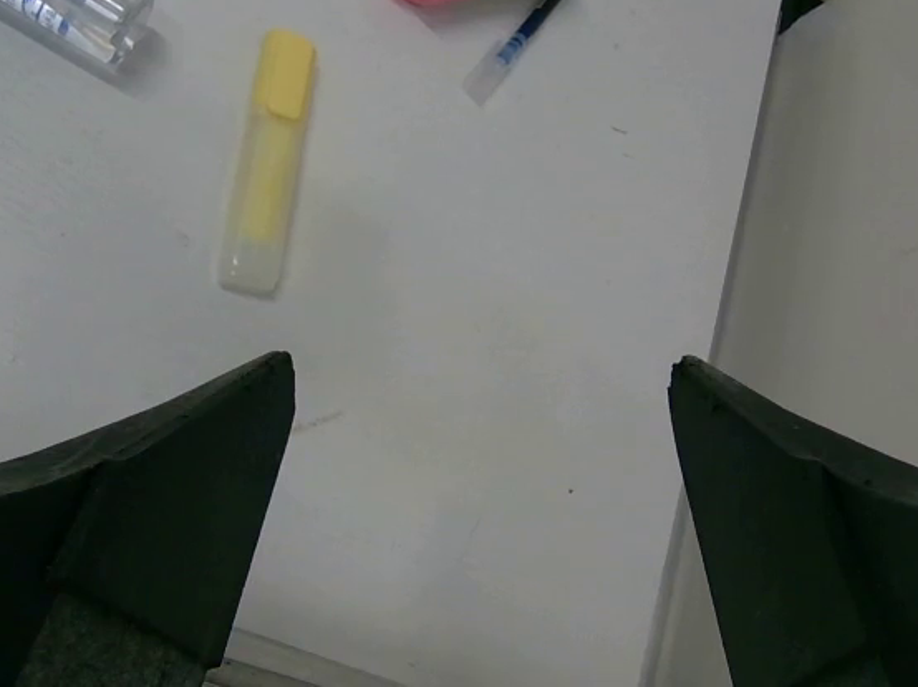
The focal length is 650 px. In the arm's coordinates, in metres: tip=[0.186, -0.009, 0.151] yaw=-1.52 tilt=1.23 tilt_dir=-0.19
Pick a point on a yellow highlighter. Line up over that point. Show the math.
Yellow highlighter: at (267, 166)
Spot straight below the gripper: (294, 413)
Gap right in the picture ≈ -0.023 m
Gap up in the picture ≈ 0.099 m
Picture right, in the arm's axes = (cos(yaw), sin(yaw)) = (cos(-1.52), sin(-1.52)) = (0.051, -0.999)
Picture up, in the arm's axes = (-sin(yaw), cos(yaw)) = (0.999, 0.051)
Move = gap right × picture right + gap up × picture up = -0.023 × (0.051, -0.999) + 0.099 × (0.999, 0.051) = (0.098, 0.028) m
New position = tip + move = (0.186, -0.009) + (0.098, 0.028) = (0.284, 0.019) m
Distance to move = √(0.098² + 0.028²) = 0.102 m
Already lined up (within 0.02 m)? 0.102 ≥ 0.02, so no
